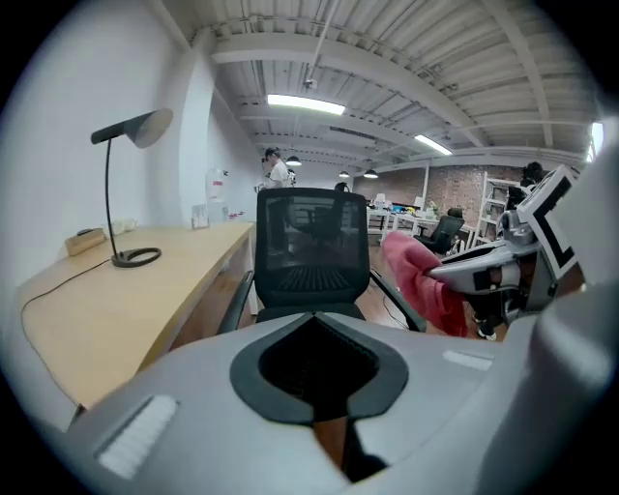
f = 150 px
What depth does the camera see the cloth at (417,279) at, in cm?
approximately 14.8 cm
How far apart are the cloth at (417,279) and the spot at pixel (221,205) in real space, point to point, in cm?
approximately 227.5 cm
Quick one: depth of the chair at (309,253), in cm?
approximately 60.2 cm
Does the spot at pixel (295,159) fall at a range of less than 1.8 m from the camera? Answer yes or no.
no
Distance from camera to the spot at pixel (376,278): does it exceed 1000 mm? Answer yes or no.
no
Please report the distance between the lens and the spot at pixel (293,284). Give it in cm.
approximately 60.2 cm
